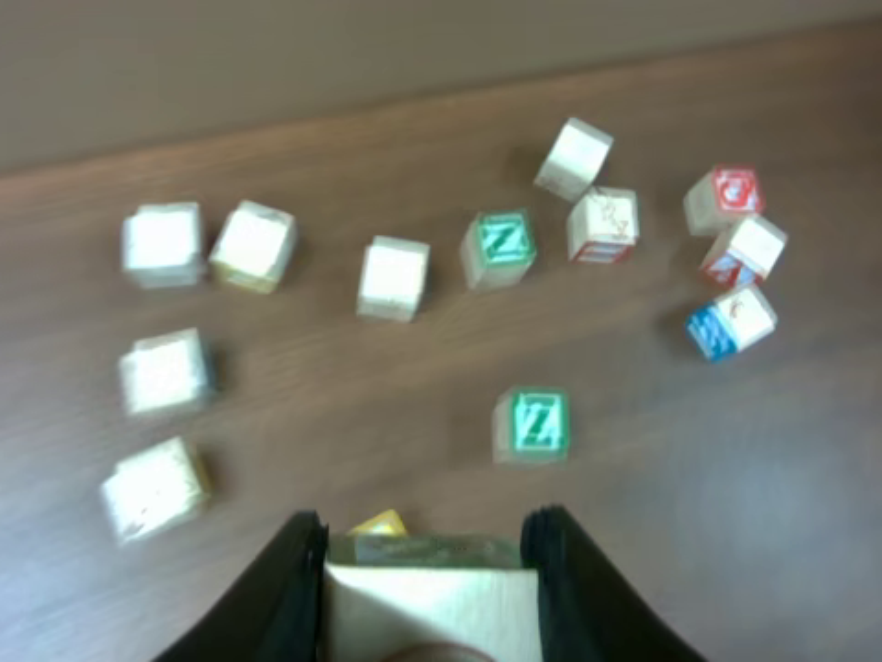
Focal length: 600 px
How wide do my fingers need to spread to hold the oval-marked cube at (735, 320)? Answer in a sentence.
The width across the oval-marked cube at (735, 320) works out to 1.2 inches.
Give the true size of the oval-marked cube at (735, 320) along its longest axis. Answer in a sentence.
Taking its longest dimension, the oval-marked cube at (735, 320) measures about 1.7 inches.
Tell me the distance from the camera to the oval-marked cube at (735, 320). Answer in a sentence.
The oval-marked cube at (735, 320) is at a depth of 13.1 inches.
